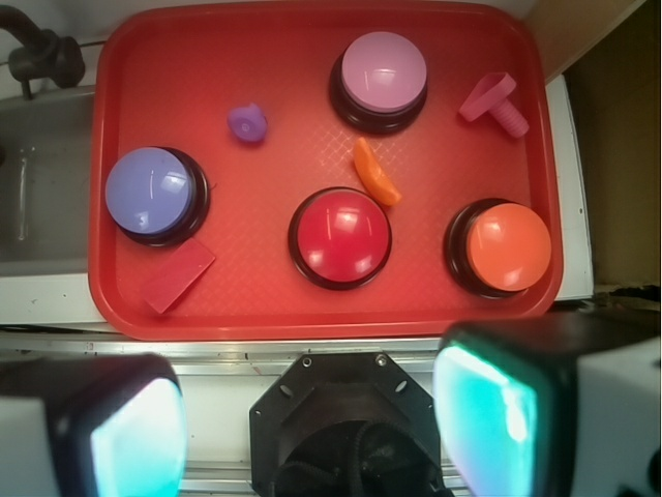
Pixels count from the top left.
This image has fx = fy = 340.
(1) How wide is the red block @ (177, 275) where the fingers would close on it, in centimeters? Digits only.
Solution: 3.0
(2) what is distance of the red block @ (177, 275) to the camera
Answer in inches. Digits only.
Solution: 11.4
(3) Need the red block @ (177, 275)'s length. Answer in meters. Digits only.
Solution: 0.069
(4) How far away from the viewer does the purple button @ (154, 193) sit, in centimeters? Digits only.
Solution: 26.7
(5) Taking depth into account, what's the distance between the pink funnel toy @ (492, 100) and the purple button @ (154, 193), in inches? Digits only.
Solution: 11.3
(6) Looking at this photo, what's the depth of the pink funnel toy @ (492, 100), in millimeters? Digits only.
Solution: 275
